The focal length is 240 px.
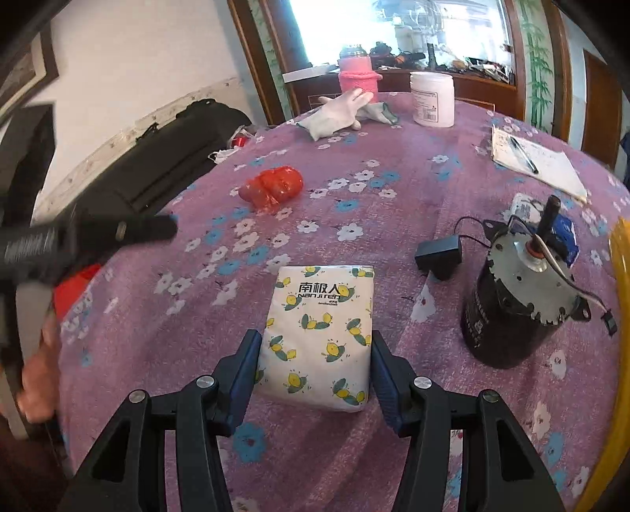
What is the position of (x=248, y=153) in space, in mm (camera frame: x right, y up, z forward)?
(-114, 215, 393)

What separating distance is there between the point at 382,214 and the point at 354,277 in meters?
0.11

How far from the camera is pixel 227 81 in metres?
1.20

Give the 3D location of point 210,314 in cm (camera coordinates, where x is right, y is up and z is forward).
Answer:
(-7.8, -3.3, 17.5)

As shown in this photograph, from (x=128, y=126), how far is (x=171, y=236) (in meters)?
1.40

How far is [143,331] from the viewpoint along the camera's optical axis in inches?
7.00

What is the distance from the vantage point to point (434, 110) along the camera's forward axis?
12.74 inches

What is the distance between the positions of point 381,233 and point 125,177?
1225 millimetres

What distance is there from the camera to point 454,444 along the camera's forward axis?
82mm

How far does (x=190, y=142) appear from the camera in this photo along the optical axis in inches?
40.65

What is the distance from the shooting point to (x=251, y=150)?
1.321 ft

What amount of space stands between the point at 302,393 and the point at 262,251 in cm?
14.1

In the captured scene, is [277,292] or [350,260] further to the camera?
[350,260]

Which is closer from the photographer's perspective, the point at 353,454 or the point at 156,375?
the point at 353,454

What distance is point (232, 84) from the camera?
1.25m

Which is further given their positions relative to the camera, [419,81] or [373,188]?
[419,81]

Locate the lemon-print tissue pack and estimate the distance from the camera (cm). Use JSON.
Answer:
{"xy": [321, 334], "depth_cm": 10.6}

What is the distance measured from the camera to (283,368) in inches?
4.04
